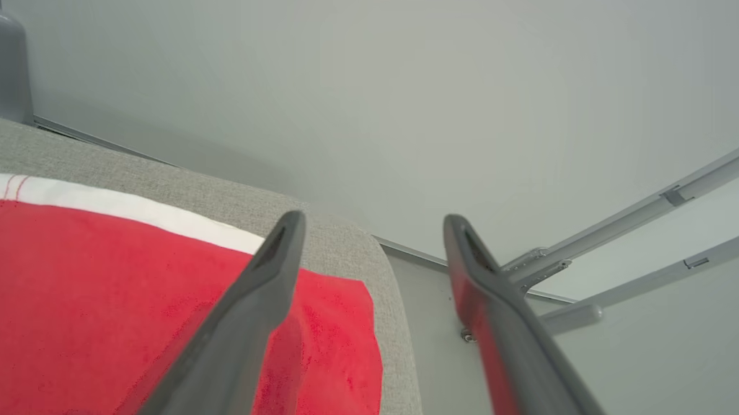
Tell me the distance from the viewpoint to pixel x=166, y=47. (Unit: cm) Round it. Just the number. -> 43
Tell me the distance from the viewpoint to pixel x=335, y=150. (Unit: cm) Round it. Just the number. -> 59
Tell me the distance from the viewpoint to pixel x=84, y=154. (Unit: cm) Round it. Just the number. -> 24
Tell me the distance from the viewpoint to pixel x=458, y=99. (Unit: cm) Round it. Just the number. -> 52
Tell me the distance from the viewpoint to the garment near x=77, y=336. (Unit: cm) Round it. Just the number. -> 14
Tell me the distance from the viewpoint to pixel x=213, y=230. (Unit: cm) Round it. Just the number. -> 21
